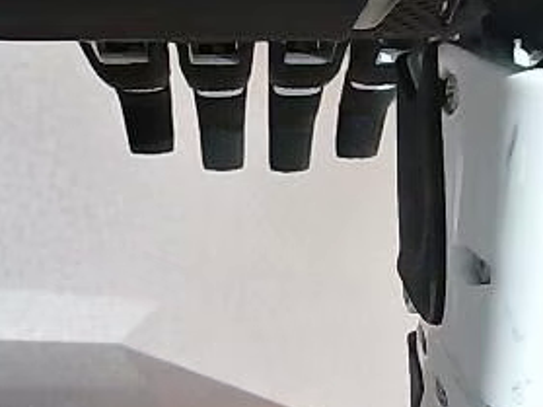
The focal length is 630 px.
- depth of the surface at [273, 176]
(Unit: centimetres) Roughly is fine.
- around 95 centimetres
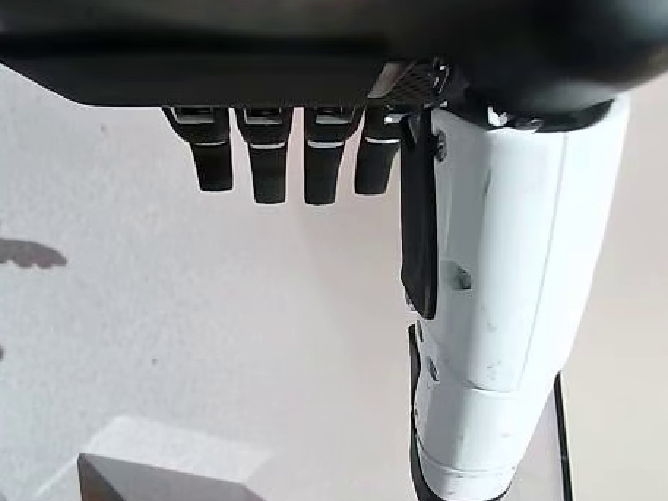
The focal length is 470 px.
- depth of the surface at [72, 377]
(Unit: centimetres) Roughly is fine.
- around 57 centimetres
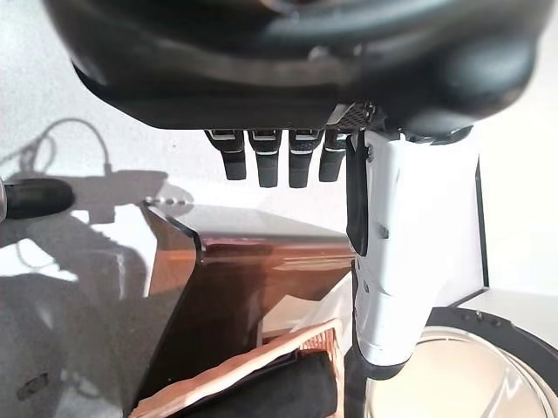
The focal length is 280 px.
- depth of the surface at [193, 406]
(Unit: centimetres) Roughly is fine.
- around 24 centimetres
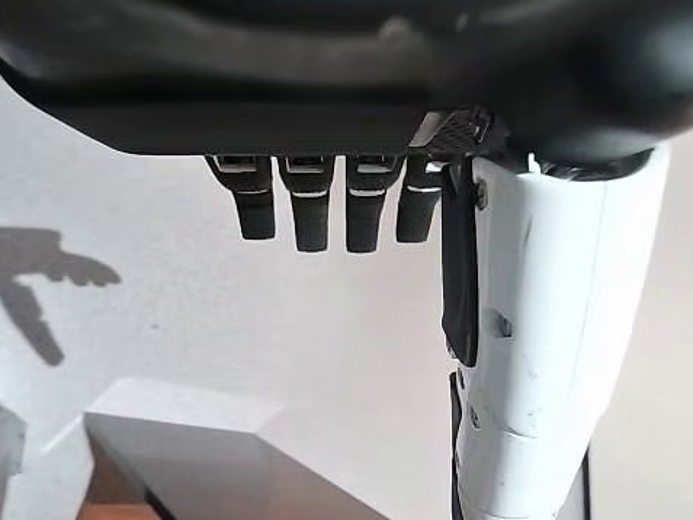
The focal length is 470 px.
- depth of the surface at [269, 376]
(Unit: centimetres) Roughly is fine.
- around 78 centimetres
